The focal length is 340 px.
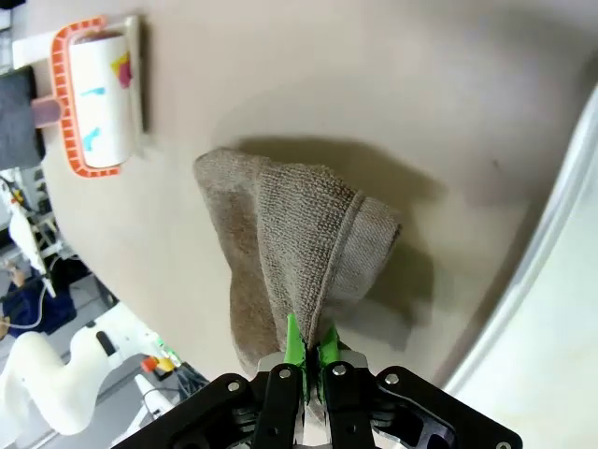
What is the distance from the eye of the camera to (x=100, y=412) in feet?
8.098

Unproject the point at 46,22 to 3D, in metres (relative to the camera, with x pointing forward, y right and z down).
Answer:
(0.337, -0.383, -0.316)

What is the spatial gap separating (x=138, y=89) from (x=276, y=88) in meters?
0.141

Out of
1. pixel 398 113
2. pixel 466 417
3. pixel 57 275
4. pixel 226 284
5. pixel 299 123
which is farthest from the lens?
pixel 57 275

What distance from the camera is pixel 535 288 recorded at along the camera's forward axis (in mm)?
136

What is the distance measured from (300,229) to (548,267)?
117 millimetres

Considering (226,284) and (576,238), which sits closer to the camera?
(576,238)

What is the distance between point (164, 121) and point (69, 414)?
554mm

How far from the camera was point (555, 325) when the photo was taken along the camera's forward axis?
0.136 m

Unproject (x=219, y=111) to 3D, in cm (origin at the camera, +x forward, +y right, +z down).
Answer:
(21.2, -5.3, -8.0)

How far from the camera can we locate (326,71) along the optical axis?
0.159m

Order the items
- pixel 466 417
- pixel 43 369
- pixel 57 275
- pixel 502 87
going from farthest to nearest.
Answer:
pixel 57 275 > pixel 43 369 > pixel 502 87 > pixel 466 417

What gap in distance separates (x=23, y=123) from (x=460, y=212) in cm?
31.7

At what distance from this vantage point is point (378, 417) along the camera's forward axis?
0.307ft

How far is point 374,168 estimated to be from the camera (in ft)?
0.551

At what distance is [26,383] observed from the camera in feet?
1.534

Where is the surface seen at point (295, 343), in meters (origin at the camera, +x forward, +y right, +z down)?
(0.123, -0.001, 0.042)

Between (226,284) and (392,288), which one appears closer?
(392,288)

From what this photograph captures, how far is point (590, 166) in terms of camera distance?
0.100m

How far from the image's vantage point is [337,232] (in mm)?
121

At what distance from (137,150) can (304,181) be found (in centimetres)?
22.8
